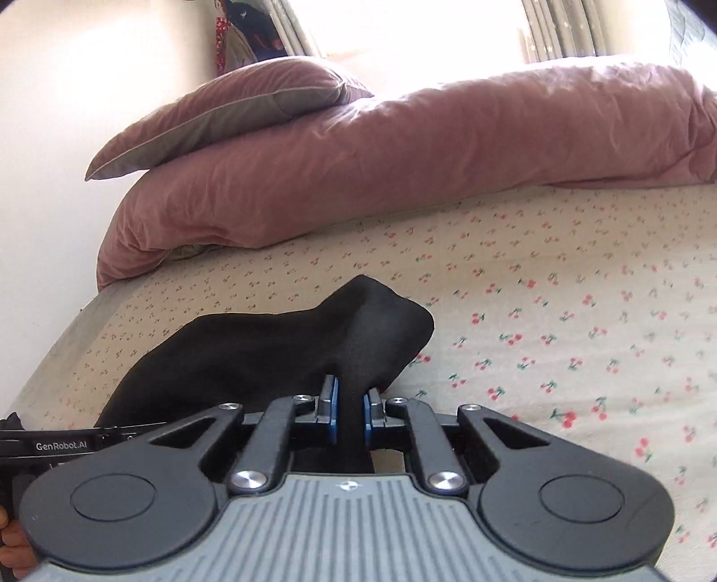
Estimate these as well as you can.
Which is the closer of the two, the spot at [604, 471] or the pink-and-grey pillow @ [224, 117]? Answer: Pretty sure it's the spot at [604, 471].
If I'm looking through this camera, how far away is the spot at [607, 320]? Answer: About 22.2 centimetres from the camera.
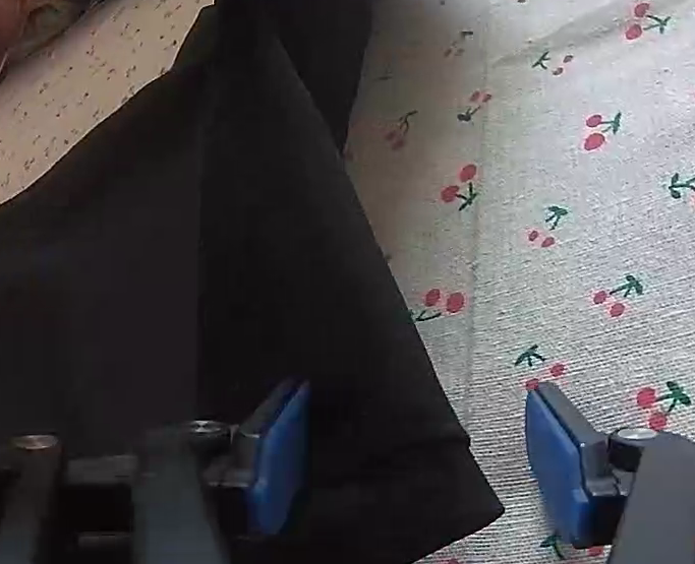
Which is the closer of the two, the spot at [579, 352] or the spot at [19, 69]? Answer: Pretty sure it's the spot at [579, 352].
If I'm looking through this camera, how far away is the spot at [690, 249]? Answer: About 18.2 centimetres from the camera.
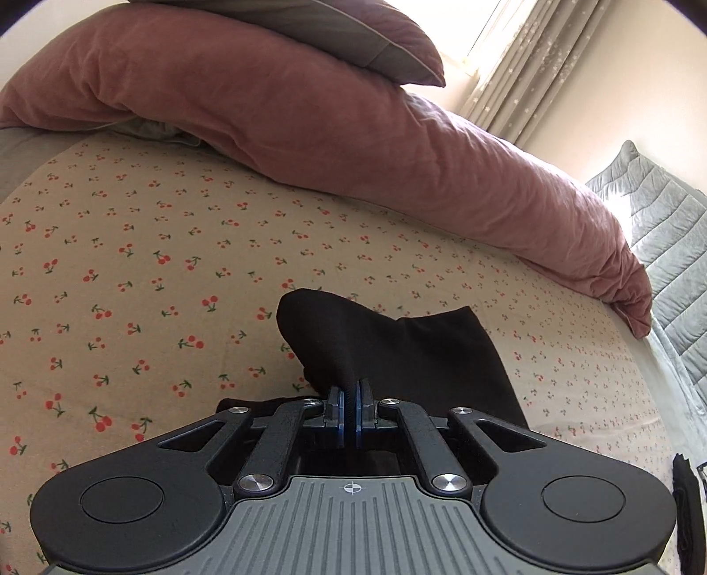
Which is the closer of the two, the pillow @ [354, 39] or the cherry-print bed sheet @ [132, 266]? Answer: Pretty sure it's the cherry-print bed sheet.
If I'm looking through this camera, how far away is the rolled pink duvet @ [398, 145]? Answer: About 38.2 centimetres from the camera.
